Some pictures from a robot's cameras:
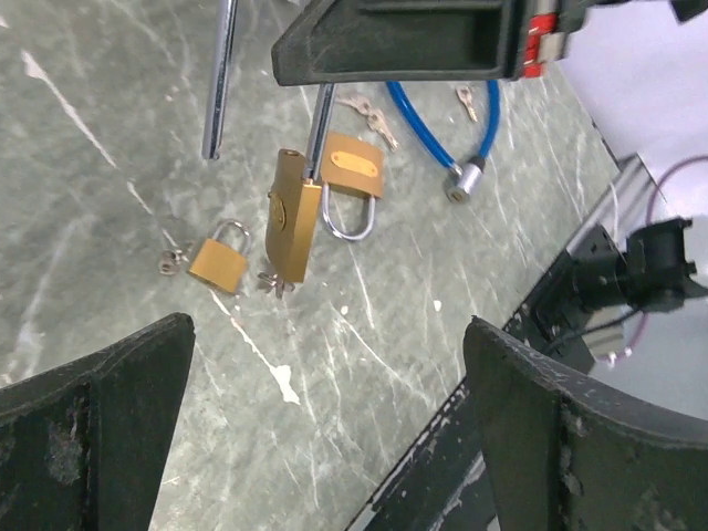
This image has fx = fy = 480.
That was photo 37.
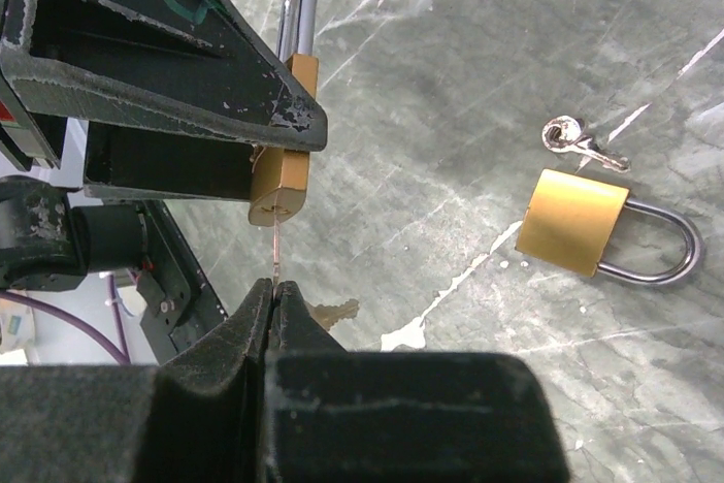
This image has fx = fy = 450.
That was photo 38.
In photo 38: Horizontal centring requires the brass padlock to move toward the left.
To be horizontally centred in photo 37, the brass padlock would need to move right.
